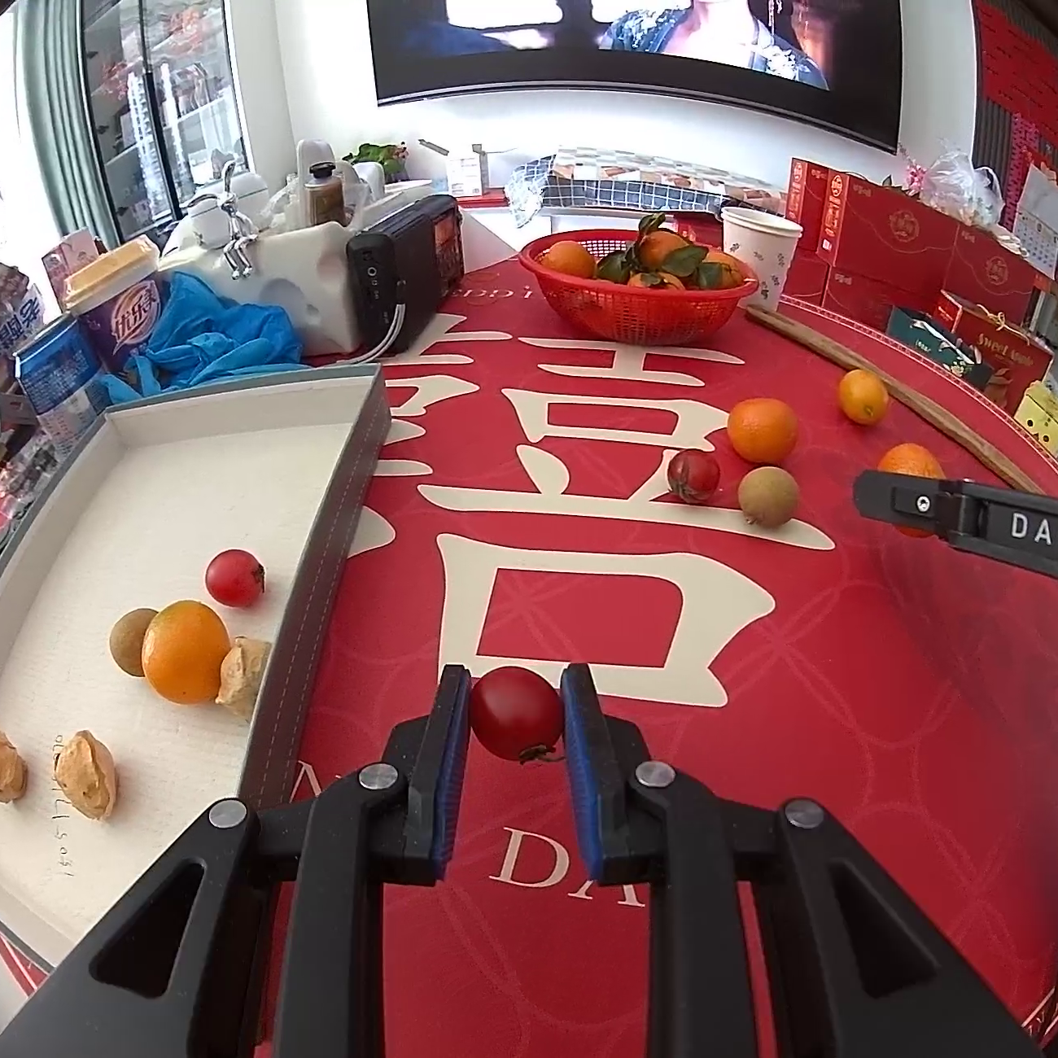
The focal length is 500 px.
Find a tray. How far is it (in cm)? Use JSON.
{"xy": [264, 468], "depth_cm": 23.4}
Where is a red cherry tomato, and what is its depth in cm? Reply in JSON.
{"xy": [518, 721], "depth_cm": 10.4}
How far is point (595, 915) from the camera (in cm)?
10.9
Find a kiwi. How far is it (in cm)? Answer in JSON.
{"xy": [128, 630], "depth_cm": 14.4}
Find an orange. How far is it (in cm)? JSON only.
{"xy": [188, 640], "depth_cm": 13.7}
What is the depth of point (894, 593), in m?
0.168
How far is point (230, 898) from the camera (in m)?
0.047
